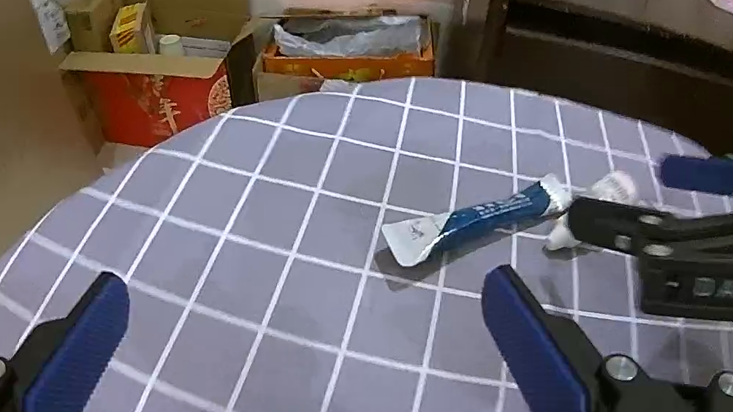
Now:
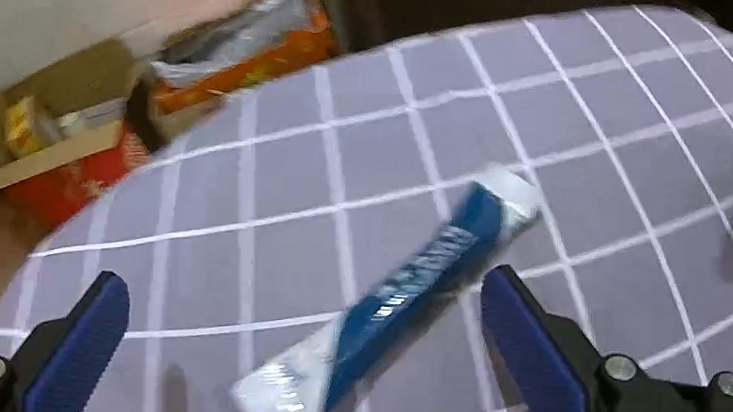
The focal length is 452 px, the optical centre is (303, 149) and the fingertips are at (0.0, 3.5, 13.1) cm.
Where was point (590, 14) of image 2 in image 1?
[640, 125]
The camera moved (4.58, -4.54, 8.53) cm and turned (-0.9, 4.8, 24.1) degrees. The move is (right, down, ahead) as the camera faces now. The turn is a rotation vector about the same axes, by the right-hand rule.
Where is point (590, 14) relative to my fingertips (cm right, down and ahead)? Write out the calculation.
In image 1: (640, 125)
Lens distortion: too large to triangulate
Depth by eye ≈ 18.1 cm
Right of the camera ≈ 14.0 cm
Down from the camera ≈ -6.6 cm
Offset = (right, down, depth) − fingertips = (14.0, -6.6, 18.1) − (0.0, 3.5, 13.1) = (14.0, -10.1, 5.0) cm
Between the fingers? no
